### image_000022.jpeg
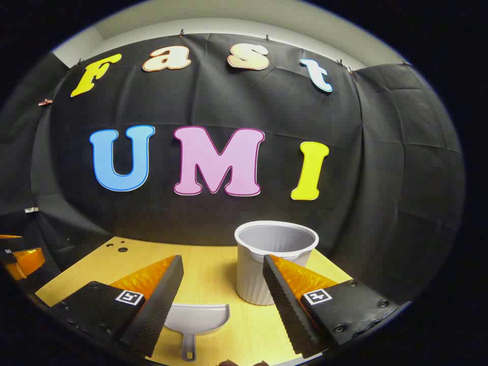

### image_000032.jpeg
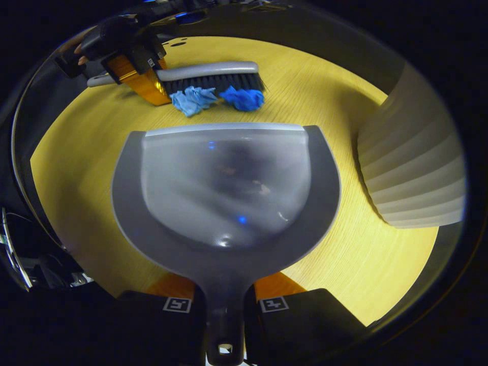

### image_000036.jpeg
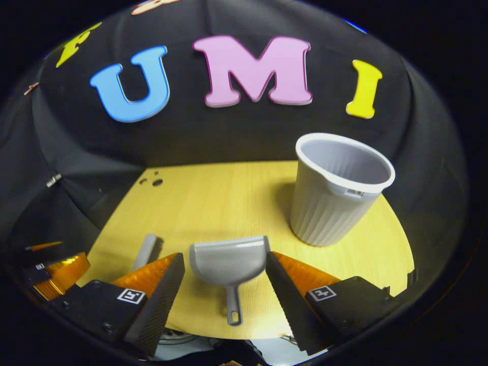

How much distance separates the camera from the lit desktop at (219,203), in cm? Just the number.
49.9
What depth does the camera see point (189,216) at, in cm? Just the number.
45.6
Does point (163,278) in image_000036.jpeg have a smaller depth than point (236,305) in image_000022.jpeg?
Yes
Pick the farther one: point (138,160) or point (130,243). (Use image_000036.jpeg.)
point (138,160)
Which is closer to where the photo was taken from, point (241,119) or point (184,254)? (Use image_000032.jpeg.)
point (184,254)
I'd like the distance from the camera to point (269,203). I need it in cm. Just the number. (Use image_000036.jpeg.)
49.4
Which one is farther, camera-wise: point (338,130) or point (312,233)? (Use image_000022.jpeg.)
point (338,130)
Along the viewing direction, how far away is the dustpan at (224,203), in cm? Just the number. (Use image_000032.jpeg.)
15.0
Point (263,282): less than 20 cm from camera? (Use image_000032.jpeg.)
Yes
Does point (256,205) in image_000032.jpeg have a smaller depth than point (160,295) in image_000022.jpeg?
No
